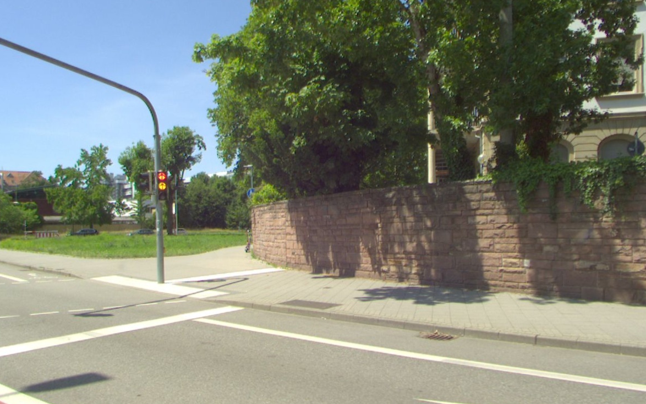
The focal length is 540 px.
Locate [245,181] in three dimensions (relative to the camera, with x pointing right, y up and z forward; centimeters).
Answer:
(-674, 167, 4647)

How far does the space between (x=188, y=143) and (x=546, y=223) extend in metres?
46.0

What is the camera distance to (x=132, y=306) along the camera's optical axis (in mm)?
11033

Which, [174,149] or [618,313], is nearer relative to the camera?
[618,313]

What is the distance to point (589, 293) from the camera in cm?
1051

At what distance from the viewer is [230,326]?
8807 mm

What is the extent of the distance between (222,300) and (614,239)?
783 centimetres

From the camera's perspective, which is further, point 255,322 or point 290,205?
point 290,205

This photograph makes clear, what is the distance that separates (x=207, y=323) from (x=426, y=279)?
6085mm

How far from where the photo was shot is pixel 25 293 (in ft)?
43.3

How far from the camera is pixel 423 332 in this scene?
860 cm

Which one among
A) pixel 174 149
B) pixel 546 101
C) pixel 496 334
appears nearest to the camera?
pixel 496 334

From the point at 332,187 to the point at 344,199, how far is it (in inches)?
31.3

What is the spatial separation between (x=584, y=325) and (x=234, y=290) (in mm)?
8156

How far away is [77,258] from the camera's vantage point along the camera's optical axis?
81.7 feet

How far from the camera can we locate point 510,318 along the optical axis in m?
9.00

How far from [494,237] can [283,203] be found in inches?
358

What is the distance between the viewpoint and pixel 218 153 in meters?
39.6

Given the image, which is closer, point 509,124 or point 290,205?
point 509,124

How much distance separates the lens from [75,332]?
7.96 m

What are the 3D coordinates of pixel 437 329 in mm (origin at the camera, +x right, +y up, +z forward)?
(1773, -1918, 8472)

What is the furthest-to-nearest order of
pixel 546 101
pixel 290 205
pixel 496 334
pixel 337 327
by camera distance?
pixel 290 205 → pixel 546 101 → pixel 337 327 → pixel 496 334

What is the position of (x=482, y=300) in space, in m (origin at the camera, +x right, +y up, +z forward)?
(3.10, -1.86, 10.69)
